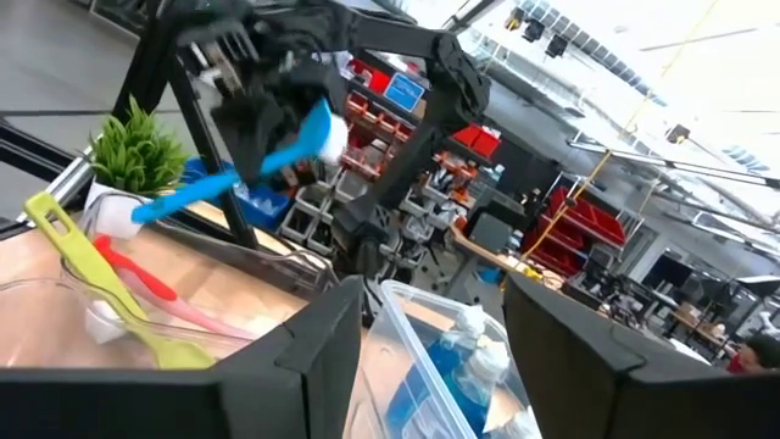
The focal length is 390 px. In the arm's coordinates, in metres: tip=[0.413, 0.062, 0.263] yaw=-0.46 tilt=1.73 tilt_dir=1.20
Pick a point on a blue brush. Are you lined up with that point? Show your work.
Blue brush: pixel (226, 181)
Spot straight below the gripper: below the image
Gap right in the image: about -0.139 m
Gap up in the image: about 0.227 m
Image right, in the arm's axes = (cos(yaw), sin(yaw)) = (cos(-0.46), sin(-0.46)) = (0.896, -0.444)
Image up, in the arm's axes = (-sin(yaw), cos(yaw)) = (0.444, 0.896)
Move = gap right * image right + gap up * image up = -0.139 * (0.896, -0.444) + 0.227 * (0.444, 0.896) = (-0.024, 0.265) m
New position = tip + move = (0.413, 0.062) + (-0.024, 0.265) = (0.389, 0.327) m
Length of the move = sqrt((-0.024)^2 + 0.265^2) = 0.266 m
Lined up (within 0.02 m)? 0.266 >= 0.02, so no
